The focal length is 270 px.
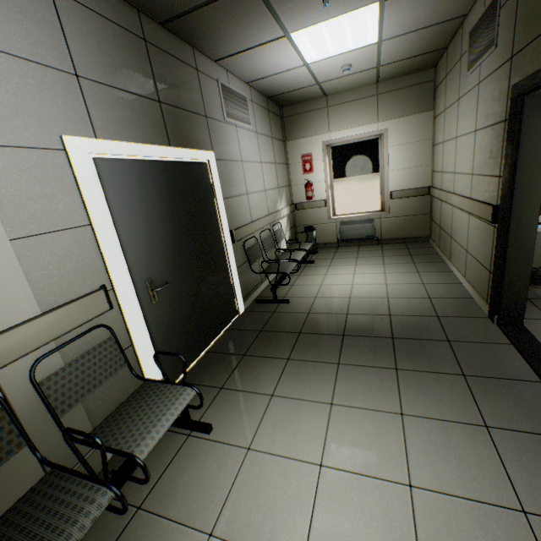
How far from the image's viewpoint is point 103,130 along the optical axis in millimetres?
2020

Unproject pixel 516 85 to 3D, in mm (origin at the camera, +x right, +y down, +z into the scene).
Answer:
(2010, -1507, 2207)

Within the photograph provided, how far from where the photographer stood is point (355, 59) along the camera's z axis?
13.3ft

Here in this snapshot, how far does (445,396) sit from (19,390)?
2761 mm

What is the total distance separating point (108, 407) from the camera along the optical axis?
1989mm

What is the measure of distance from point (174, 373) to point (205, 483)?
1116 mm

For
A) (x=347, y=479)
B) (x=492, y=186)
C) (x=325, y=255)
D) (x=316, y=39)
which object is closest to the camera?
(x=347, y=479)

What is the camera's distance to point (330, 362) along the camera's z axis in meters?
2.61

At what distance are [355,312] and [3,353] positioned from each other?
10.6 feet

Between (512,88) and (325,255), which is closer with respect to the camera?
(512,88)

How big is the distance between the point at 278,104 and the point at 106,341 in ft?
18.8

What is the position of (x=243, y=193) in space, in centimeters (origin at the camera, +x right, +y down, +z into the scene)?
(-42, -119, 415)

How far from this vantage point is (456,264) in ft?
13.4

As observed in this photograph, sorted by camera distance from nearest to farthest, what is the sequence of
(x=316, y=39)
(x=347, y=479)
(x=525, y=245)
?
(x=347, y=479) < (x=525, y=245) < (x=316, y=39)

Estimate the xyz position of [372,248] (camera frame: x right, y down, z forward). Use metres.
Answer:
(2.30, -0.49, 6.11)

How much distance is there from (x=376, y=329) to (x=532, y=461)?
62.4 inches

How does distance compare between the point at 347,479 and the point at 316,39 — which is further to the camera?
the point at 316,39

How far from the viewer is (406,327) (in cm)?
298

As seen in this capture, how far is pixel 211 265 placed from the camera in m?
3.27

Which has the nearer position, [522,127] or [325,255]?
[522,127]

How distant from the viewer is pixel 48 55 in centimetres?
169

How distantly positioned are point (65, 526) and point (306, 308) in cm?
303

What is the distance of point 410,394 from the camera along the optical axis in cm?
211
